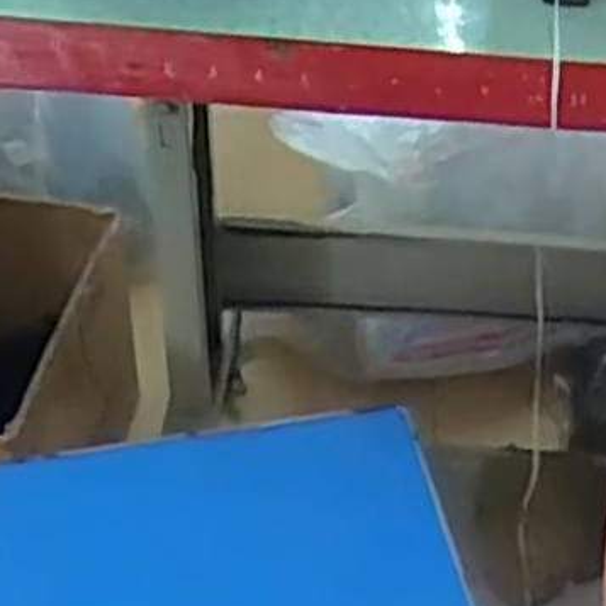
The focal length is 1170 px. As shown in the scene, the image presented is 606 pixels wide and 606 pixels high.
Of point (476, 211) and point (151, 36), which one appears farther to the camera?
point (476, 211)

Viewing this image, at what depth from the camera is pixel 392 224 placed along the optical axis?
123.7cm

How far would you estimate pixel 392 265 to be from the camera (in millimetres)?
1230

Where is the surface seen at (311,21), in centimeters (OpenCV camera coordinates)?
(0.4, -15.8, 65.0)

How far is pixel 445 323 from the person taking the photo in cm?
130.9

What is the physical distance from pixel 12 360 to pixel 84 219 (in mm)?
250

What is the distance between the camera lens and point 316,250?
47.75 inches

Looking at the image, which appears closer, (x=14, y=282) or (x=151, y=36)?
(x=151, y=36)

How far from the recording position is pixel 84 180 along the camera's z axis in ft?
5.074

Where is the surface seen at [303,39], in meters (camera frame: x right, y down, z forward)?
(0.000, -0.145, 0.639)

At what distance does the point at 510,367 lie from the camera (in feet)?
4.674

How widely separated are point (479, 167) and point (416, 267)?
154 mm

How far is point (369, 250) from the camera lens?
3.996ft

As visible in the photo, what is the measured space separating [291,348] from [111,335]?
0.244 meters

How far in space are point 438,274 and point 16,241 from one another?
1.596 ft

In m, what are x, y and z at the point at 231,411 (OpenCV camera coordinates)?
(-0.083, 0.128, 1.416)

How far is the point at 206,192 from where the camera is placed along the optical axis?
1.148 m

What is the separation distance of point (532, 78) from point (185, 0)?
0.203 metres

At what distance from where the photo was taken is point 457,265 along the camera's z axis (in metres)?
1.237

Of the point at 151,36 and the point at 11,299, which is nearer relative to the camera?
the point at 151,36

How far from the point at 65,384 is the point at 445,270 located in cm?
40.3
